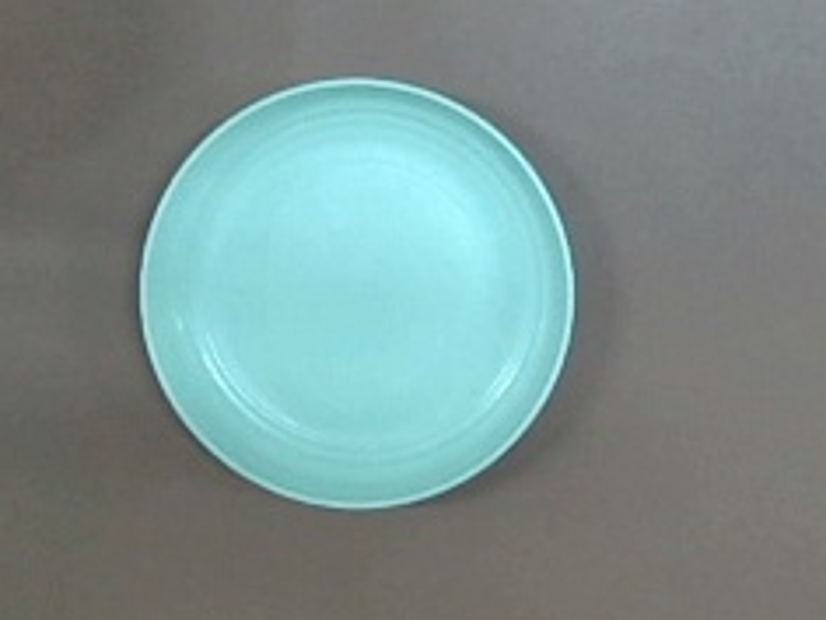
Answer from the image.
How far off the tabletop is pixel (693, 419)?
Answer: Approx. 0.0 cm.
